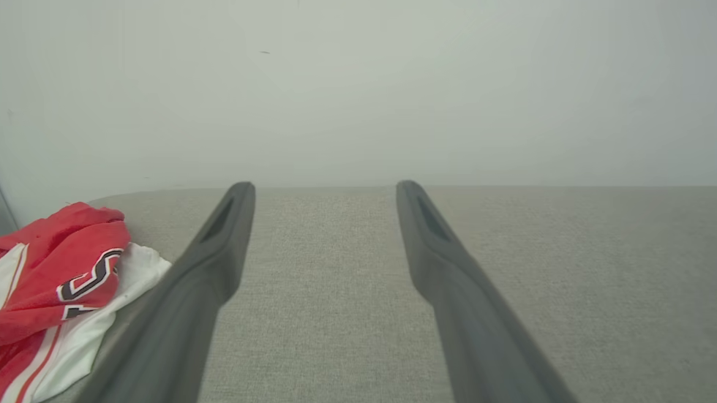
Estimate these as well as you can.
Query: How far is the spot at pixel (308, 219) to the garment located at (19, 311)?
[1] 6.5 in
[2] 10.2 in
Result: [2]
Query: Which has the larger depth value, the spot at pixel (574, 47) or the garment located at (19, 311)?
[1] the spot at pixel (574, 47)
[2] the garment located at (19, 311)
Result: [1]
Query: Please report the distance between the lens and the spot at pixel (614, 71).
[1] 23.8 in
[2] 7.1 in
[3] 3.9 in
[4] 13.0 in
Result: [1]
Query: Tell me how far into the scene the spot at pixel (308, 219) sits, measured from the camera.
[1] 78.7 in
[2] 46.5 in
[3] 16.3 in
[4] 27.5 in
Result: [3]
Query: Guess how far the spot at pixel (552, 200) is from the lens.
[1] 33.7 in
[2] 17.6 in
[3] 9.2 in
Result: [2]
Query: What's the range from the camera to the spot at pixel (595, 302)?
[1] 2.1 in
[2] 11.8 in
[3] 3.7 in
[4] 6.6 in
Result: [2]
Query: the depth at the spot at pixel (65, 42)?
[1] 34.3 in
[2] 21.7 in
Result: [2]
Query: I'd like the distance from the camera to the spot at pixel (674, 23).
[1] 12.5 in
[2] 22.3 in
[3] 71.3 in
[4] 39.9 in
Result: [2]
